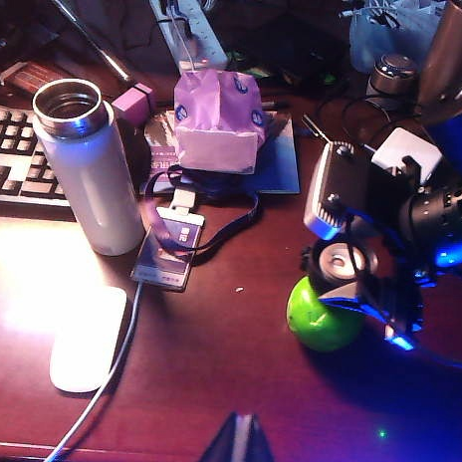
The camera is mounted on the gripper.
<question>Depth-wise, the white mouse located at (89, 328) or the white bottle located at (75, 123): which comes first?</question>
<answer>The white bottle is the nearer one.</answer>
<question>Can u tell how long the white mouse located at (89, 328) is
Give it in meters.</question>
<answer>That's around 0.106 meters.</answer>
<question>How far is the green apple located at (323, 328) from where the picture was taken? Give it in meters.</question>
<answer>About 0.435 meters from the camera.</answer>
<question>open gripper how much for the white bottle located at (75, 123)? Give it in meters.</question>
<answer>Something like 0.065 meters.</answer>
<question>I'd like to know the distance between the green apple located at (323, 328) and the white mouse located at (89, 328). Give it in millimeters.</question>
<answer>Straight line: 240 millimeters.</answer>
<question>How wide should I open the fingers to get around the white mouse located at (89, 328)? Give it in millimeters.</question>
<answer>Approximately 62 millimeters.</answer>
